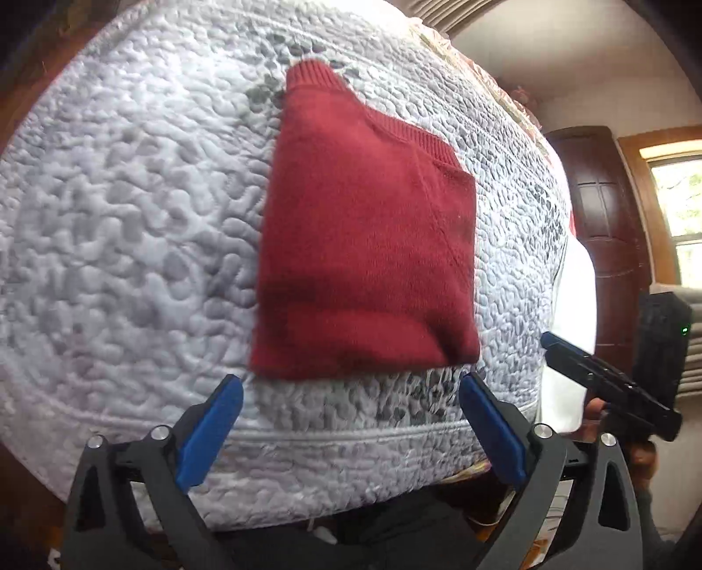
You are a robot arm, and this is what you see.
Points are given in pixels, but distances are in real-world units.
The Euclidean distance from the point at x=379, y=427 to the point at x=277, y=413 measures 11.7 centimeters.
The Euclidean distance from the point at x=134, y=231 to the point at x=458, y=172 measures 34.1 centimeters.
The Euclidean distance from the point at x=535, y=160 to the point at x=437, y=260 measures 46.8 centimeters.
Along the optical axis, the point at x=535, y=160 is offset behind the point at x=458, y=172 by 14.3 centimeters.
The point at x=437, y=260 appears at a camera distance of 23.8 centimeters.
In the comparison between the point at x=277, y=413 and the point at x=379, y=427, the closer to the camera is the point at x=277, y=413.
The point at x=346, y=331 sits 19.5 centimeters from the camera.
